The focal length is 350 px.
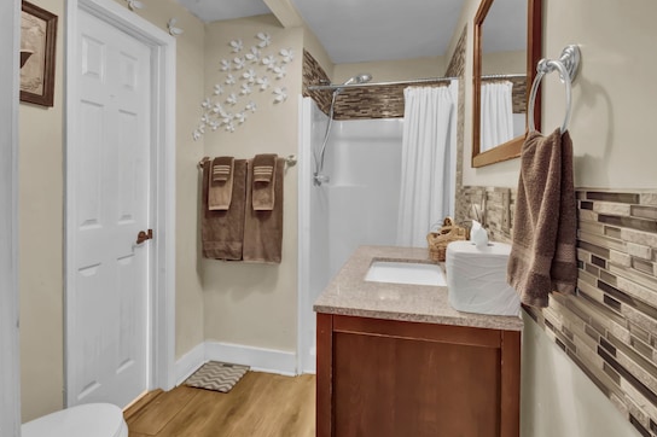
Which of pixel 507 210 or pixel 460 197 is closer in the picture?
pixel 507 210

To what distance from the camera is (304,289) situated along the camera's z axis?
2370 mm

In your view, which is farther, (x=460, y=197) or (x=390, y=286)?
(x=460, y=197)

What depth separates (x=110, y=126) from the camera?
1.82 metres

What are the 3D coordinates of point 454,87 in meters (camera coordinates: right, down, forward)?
(0.84, -0.87, 2.37)

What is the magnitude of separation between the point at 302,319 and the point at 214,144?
1336 mm

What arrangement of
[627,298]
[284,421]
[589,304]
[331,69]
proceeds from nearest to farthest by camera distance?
[627,298], [589,304], [284,421], [331,69]

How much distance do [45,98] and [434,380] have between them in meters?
1.80

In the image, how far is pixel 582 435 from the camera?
728 millimetres

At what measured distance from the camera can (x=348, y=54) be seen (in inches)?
115

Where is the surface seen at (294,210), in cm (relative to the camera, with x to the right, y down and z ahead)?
(-23, -5, 236)

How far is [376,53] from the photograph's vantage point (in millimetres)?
2872

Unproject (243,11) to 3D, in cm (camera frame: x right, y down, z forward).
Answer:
(-55, -134, 228)

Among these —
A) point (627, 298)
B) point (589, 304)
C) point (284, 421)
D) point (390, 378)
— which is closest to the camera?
point (627, 298)

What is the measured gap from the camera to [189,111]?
2.30 meters

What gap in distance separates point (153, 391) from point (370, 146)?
2.39 m

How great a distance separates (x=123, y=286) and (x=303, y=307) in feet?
3.55

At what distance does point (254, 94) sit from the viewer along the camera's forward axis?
235 cm

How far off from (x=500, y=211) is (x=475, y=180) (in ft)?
1.55

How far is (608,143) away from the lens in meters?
0.65

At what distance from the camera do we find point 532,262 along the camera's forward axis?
74cm

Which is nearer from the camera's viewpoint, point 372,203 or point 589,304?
point 589,304

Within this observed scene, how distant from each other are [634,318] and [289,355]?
2117mm
